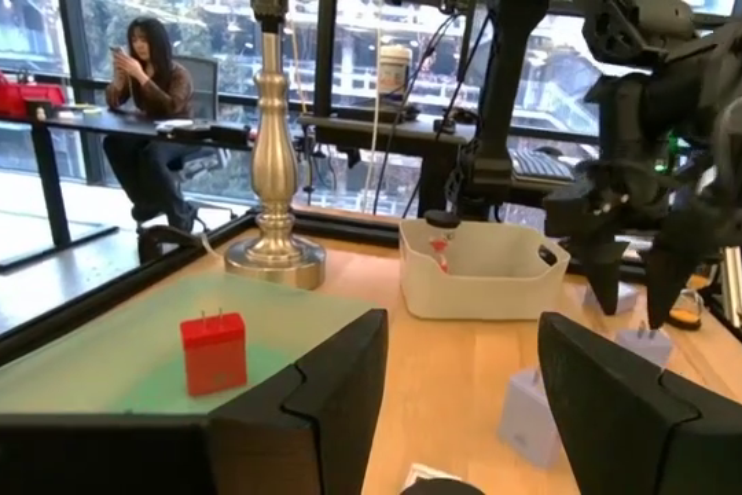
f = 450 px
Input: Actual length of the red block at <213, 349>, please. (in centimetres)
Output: around 6.4 cm
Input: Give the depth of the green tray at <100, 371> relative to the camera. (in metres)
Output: Its depth is about 0.336 m.
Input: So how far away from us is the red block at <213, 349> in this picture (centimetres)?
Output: Maybe 35.5 cm.
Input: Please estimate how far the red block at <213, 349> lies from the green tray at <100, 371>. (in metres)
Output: Straight line: 0.082 m.
